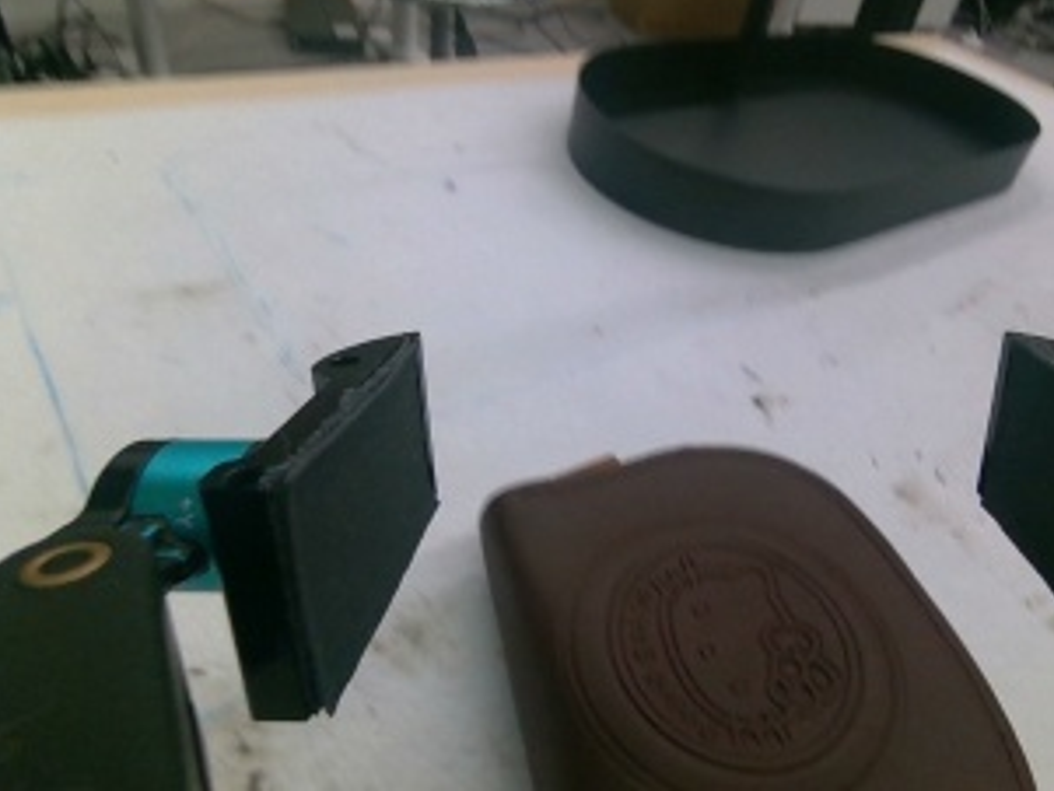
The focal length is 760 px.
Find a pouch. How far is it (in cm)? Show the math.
Location: (737, 642)
Opposite edges: (505, 619), (943, 619)
Size in the image = 943 - 505 = 438 px
Real size ≈ 8.9 cm
Depth = focal length * real size / size in the image = 760 * 8.9 / 438 = 15.4 cm
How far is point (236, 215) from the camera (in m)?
0.262
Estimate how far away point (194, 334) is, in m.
0.215
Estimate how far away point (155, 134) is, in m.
0.293
